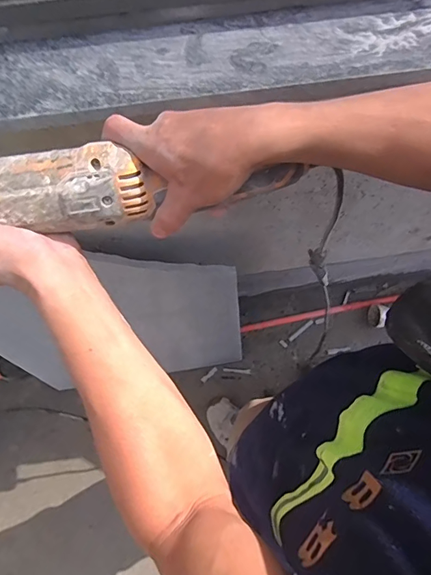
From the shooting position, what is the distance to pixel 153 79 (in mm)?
351

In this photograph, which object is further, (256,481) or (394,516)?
(256,481)

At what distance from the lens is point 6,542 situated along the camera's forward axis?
4.302 feet

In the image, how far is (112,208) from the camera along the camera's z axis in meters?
0.327

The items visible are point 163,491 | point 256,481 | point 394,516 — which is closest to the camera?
point 394,516

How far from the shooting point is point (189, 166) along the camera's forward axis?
0.297 metres

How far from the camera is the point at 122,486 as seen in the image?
0.340 m

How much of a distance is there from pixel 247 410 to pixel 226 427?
1.647ft

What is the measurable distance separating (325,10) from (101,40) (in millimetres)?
198

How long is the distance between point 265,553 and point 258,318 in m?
1.136

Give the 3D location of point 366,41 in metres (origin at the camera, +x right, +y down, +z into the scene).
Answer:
(0.130, -0.211, 0.347)

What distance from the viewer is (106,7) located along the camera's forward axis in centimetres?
34.2

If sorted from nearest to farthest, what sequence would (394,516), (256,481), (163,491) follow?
(394,516) → (163,491) → (256,481)

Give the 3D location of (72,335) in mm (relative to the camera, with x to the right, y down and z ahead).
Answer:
(-108, 35, 337)

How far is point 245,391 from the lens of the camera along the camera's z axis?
4.505 ft

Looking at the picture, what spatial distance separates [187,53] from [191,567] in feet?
1.272

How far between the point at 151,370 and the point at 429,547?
227 mm

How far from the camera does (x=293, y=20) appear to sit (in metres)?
0.357

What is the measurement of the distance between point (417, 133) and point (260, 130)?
0.104 m

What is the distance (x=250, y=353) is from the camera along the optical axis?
1.403 metres

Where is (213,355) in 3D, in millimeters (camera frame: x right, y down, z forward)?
(2, 194, 1279)

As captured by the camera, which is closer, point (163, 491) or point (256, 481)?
point (163, 491)
